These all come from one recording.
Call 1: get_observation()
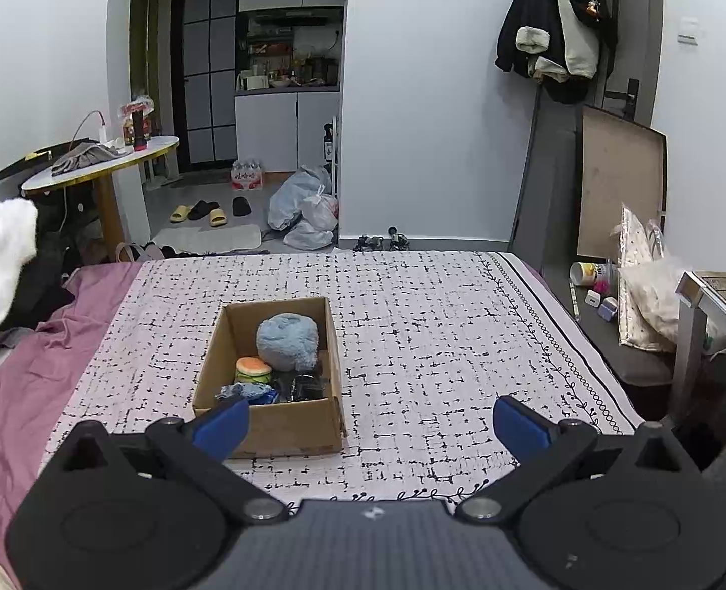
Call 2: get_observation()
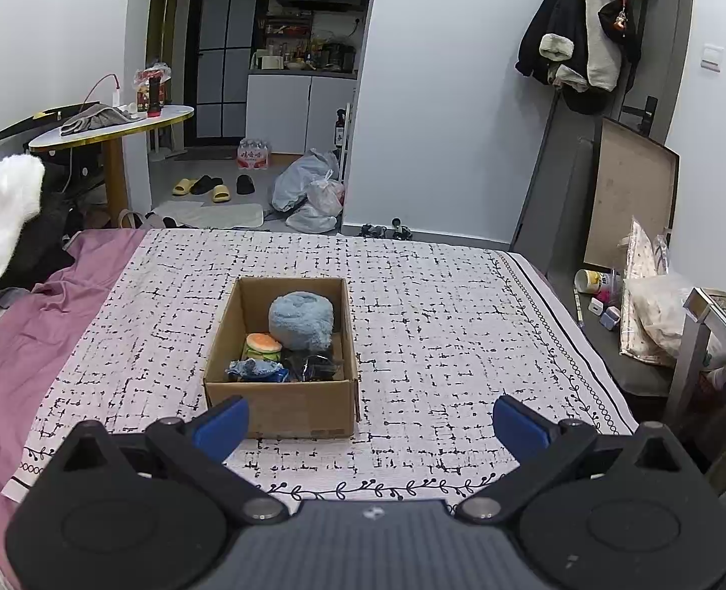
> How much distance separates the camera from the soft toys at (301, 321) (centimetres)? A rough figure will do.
Roughly 45 cm.
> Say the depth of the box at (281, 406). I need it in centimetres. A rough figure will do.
Around 35 cm.
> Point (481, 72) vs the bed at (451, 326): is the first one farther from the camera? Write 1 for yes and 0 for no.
1
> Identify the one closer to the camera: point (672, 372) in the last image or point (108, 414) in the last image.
That's point (108, 414) in the last image.
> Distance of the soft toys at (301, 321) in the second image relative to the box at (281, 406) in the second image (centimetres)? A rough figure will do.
~12 cm
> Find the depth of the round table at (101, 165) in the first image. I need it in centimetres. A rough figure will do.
Its depth is about 77 cm.
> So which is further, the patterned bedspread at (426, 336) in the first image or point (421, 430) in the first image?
The patterned bedspread at (426, 336) in the first image is the more distant one.
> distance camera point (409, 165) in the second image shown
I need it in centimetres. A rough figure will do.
I'd estimate 164 cm.
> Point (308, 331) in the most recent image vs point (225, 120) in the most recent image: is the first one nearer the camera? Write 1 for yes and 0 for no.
1
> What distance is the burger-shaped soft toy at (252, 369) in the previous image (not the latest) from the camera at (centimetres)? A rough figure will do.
46 cm or so.
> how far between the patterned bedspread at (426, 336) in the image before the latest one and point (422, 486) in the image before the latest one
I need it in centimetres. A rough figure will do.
Approximately 28 cm.
